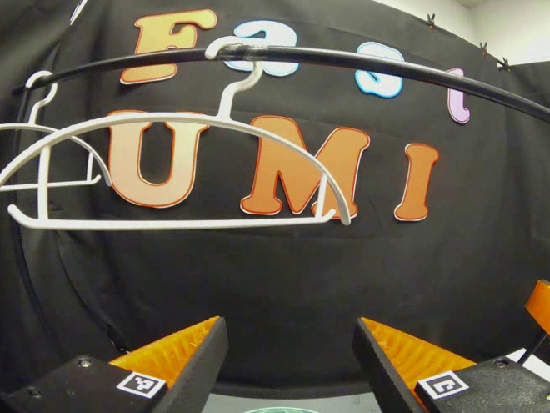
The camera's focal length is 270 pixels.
**Question:** What's the depth of the black rail near x=428, y=73 in this frame? Roughly is fine. Spell it out.
**Answer:** nineteen centimetres

**Question:** Tell me whether pixel x=362, y=140 is closer to the camera than pixel x=338, y=369.
**Answer:** yes

**Question:** how far between the black rail near x=428, y=73 and pixel x=379, y=368
Roughly is fine. Spell it out.
**Answer:** twenty-six centimetres

